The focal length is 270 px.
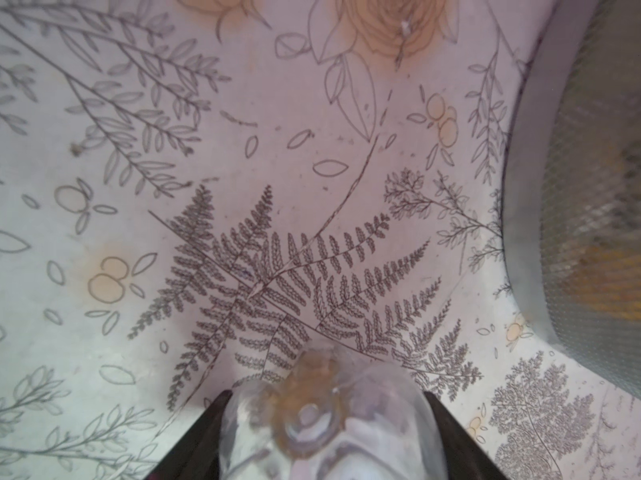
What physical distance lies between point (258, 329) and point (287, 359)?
0.017 m

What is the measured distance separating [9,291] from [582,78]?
0.602ft

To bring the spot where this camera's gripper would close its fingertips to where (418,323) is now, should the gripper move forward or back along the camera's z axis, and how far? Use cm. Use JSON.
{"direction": "forward", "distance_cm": 2.6}

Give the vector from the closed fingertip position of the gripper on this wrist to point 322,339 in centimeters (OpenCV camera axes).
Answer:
(-0.1, -1.9, 1.2)

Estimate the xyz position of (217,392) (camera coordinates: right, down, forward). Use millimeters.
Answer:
(-37, 51, 95)

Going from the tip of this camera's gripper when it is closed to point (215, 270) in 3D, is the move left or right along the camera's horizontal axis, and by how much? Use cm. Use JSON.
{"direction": "left", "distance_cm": 3.6}

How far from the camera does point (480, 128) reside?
10.8 cm

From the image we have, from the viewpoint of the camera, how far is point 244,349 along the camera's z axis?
0.095m

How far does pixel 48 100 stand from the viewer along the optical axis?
0.069 meters

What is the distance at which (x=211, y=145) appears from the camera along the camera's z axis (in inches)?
3.19

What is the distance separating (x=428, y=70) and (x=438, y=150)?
0.026m

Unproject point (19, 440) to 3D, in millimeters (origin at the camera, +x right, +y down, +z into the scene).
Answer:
(-90, 56, 80)

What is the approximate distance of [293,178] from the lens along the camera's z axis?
0.294 ft

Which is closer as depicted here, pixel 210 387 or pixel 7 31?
pixel 7 31

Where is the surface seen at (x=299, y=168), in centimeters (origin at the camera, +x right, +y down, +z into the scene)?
(-0.7, -2.2, 9.0)

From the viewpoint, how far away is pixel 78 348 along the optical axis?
0.080 m

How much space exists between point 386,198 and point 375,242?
1.6cm

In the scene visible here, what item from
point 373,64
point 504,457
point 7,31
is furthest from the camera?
point 504,457

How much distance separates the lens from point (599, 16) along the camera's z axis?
92 mm

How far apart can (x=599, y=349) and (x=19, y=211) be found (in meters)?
0.198

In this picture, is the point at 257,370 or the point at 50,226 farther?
the point at 257,370

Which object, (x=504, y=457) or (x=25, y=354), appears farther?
(x=504, y=457)

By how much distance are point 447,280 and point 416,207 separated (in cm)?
3.6

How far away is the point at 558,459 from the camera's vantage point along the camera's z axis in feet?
0.595

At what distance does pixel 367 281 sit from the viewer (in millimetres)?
105

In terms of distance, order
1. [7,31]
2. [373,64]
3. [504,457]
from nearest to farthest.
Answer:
[7,31] → [373,64] → [504,457]

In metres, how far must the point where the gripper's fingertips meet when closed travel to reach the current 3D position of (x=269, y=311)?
0.037
